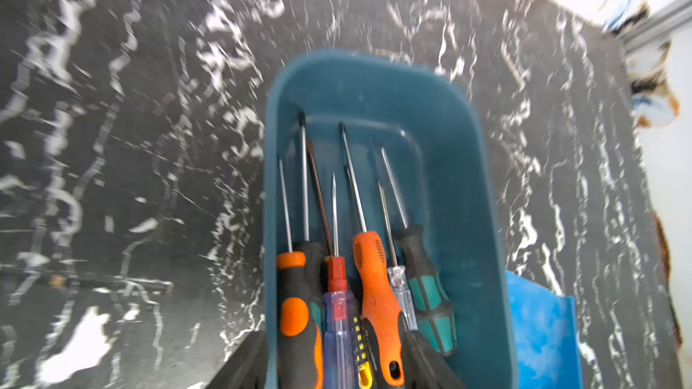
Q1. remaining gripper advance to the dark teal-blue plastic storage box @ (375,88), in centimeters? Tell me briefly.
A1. Approx. 16.0 cm.

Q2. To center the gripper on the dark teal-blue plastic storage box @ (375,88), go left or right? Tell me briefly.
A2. Easy: right.

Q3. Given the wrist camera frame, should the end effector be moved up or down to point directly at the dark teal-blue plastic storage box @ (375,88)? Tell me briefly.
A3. Needs to go up.

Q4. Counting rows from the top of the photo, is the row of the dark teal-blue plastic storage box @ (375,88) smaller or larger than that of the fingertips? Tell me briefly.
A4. The row number is smaller for the dark teal-blue plastic storage box @ (375,88).

